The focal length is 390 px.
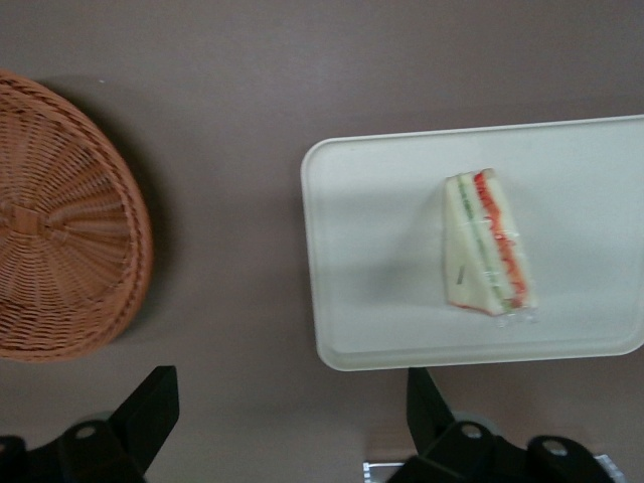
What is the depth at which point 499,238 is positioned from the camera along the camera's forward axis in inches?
13.92

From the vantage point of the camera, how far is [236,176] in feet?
1.323

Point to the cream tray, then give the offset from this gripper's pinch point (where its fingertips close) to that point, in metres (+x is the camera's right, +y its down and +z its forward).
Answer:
(372, 273), offset (0.065, -0.023, 0.268)

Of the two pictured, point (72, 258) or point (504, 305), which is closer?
point (504, 305)

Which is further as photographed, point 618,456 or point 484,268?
point 618,456

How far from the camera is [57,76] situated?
0.378 metres

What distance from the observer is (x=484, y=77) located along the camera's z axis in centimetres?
36.9

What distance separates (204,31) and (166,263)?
0.239 meters

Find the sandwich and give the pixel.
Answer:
(486, 244)

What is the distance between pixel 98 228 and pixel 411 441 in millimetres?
451

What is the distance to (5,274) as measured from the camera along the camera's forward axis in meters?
0.431

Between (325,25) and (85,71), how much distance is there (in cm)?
23.6

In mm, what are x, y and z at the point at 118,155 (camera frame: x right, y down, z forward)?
(-183, -81, 343)

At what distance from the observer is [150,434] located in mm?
124

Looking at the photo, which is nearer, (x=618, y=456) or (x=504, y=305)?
(x=504, y=305)

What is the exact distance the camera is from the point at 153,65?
37.3 cm

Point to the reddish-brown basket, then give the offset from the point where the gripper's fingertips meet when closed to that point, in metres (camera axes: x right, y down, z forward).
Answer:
(59,262), offset (-0.277, -0.036, 0.260)

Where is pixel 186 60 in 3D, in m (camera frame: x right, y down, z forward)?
(-0.132, -0.178, 0.371)

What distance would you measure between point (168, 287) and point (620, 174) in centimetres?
49.4

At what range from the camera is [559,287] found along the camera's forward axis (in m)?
0.431
